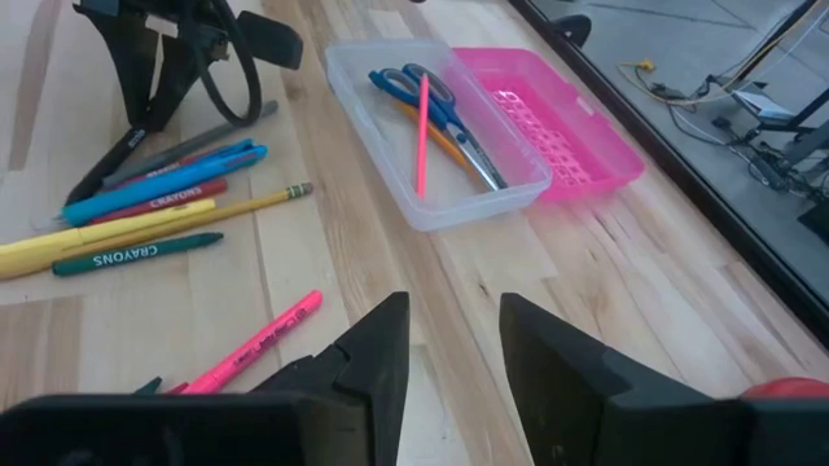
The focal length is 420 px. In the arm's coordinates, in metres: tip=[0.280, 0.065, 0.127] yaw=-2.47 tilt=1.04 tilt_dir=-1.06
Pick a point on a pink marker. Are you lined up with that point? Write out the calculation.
Pink marker: pixel (253, 343)
Going straight down, the gripper lands at: (359, 438)
Gap right in the image ≈ -0.063 m
Gap up in the image ≈ 0.043 m
Image right, in the arm's axes = (cos(yaw), sin(yaw)) = (cos(-2.47), sin(-2.47)) = (-0.783, -0.622)
Image up, in the arm's axes = (-sin(yaw), cos(yaw)) = (0.622, -0.783)
Move = gap right × image right + gap up × image up = -0.063 × (-0.783, -0.622) + 0.043 × (0.622, -0.783) = (0.076, 0.006) m
New position = tip + move = (0.280, 0.065) + (0.076, 0.006) = (0.356, 0.071) m
Length of the move = √(0.076² + 0.006²) = 0.076 m
Lined up (within 0.02 m)? 0.076 ≥ 0.02, so no
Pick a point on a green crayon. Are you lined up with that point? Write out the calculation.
Green crayon: pixel (136, 256)
Going straight down, the gripper lands at: (359, 438)
Gap right in the image ≈ -0.141 m
Gap up in the image ≈ 0.089 m
Image right, in the arm's axes = (cos(yaw), sin(yaw)) = (cos(-2.47), sin(-2.47)) = (-0.783, -0.622)
Image up, in the arm's axes = (-sin(yaw), cos(yaw)) = (0.622, -0.783)
Move = gap right × image right + gap up × image up = -0.141 × (-0.783, -0.622) + 0.089 × (0.622, -0.783) = (0.166, 0.018) m
New position = tip + move = (0.280, 0.065) + (0.166, 0.018) = (0.446, 0.083) m
Length of the move = √(0.166² + 0.018²) = 0.167 m
Lined up (within 0.02 m)? 0.167 ≥ 0.02, so no
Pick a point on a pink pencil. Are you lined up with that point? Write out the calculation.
Pink pencil: pixel (421, 130)
Going straight down, the gripper lands at: (359, 438)
Gap right in the image ≈ 0.032 m
Gap up in the image ≈ 0.253 m
Image right, in the arm's axes = (cos(yaw), sin(yaw)) = (cos(-2.47), sin(-2.47)) = (-0.783, -0.622)
Image up, in the arm's axes = (-sin(yaw), cos(yaw)) = (0.622, -0.783)
Move = gap right × image right + gap up × image up = 0.032 × (-0.783, -0.622) + 0.253 × (0.622, -0.783) = (0.132, -0.218) m
New position = tip + move = (0.280, 0.065) + (0.132, -0.218) = (0.412, -0.153) m
Length of the move = √(0.132² + (-0.218)²) = 0.255 m
Lined up (within 0.02 m)? 0.255 ≥ 0.02, so no
